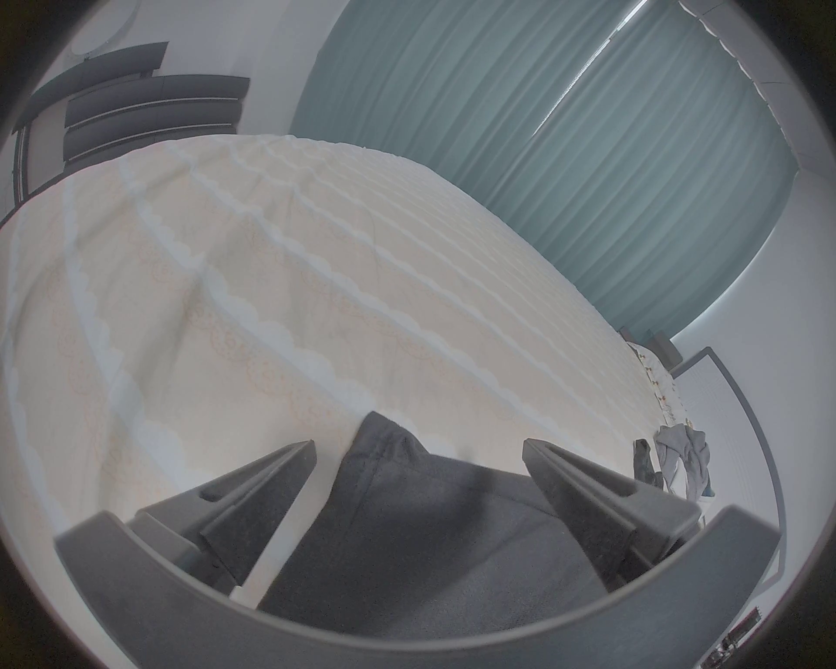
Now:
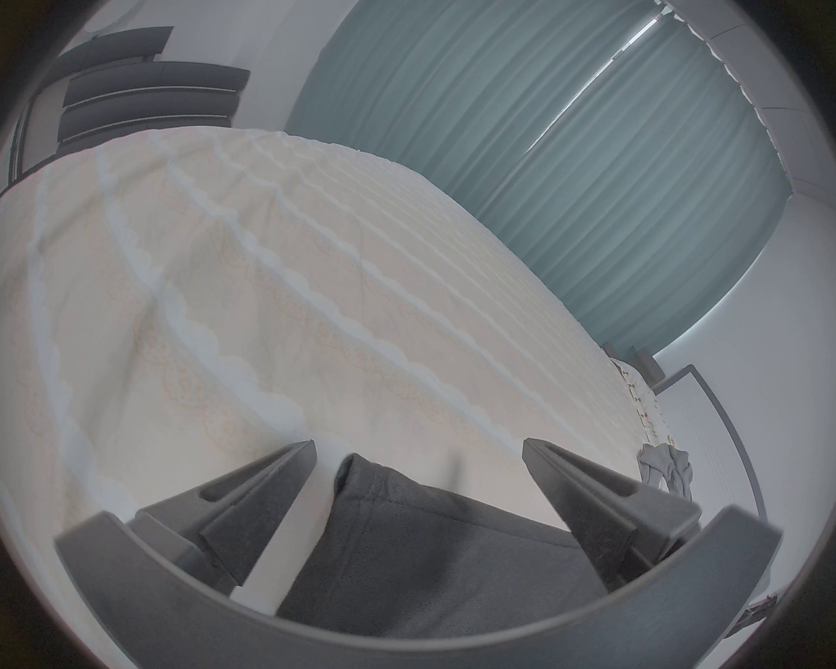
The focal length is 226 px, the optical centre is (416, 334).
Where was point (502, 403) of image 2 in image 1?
[510, 370]
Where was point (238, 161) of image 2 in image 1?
[255, 165]
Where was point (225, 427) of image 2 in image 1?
[265, 375]
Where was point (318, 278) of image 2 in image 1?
[338, 260]
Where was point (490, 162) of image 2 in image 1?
[494, 151]
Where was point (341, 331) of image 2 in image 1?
[360, 303]
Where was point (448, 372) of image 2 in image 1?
[458, 340]
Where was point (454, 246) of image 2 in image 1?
[462, 232]
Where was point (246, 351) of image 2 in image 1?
[281, 317]
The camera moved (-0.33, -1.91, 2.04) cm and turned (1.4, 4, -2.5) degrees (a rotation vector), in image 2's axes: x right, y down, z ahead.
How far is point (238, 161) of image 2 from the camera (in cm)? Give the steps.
Match in image 1: (255, 165)
Lens distortion: too large to triangulate
Estimated depth: about 18.8 cm
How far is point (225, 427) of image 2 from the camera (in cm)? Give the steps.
Match in image 1: (265, 375)
Lens distortion: too large to triangulate
Estimated depth: about 7.3 cm
